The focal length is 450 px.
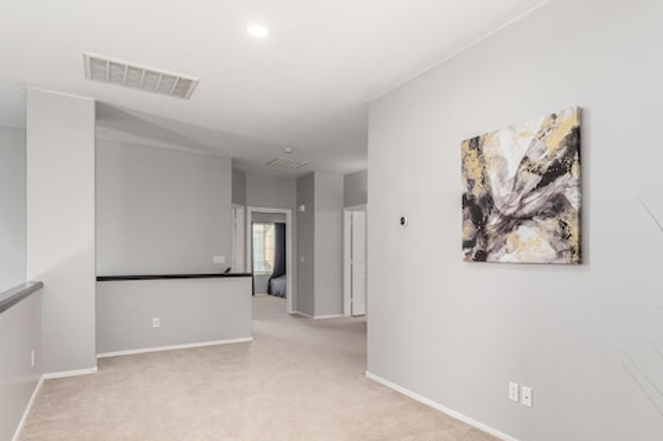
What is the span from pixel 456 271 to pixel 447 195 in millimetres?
562

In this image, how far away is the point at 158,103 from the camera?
4568 millimetres

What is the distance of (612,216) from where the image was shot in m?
2.09

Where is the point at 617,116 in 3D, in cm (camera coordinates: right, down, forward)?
(139, -51, 210)

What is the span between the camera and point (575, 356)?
222cm

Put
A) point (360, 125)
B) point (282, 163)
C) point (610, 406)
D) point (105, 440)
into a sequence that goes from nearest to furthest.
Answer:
1. point (610, 406)
2. point (105, 440)
3. point (360, 125)
4. point (282, 163)

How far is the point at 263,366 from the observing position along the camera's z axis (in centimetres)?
457

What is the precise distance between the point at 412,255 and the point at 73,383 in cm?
319

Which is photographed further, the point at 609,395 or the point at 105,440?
the point at 105,440

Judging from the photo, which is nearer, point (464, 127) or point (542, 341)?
point (542, 341)

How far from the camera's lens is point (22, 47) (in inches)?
137

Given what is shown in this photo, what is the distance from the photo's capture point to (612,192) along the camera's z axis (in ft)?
6.88

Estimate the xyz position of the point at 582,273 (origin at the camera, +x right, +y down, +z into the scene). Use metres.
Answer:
(1.31, 0.27, 2.21)

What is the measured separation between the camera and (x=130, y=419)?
10.6 ft

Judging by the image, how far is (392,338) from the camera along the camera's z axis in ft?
12.4

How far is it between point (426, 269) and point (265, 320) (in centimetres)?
474

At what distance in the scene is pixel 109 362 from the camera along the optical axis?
4.87 meters

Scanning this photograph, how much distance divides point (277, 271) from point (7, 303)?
10.1 m

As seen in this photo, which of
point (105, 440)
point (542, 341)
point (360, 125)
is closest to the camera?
point (542, 341)

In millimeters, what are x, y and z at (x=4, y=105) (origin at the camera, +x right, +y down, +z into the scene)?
(-3165, -1112, 4800)

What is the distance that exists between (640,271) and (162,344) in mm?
5054

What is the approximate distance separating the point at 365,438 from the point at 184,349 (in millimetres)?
3349
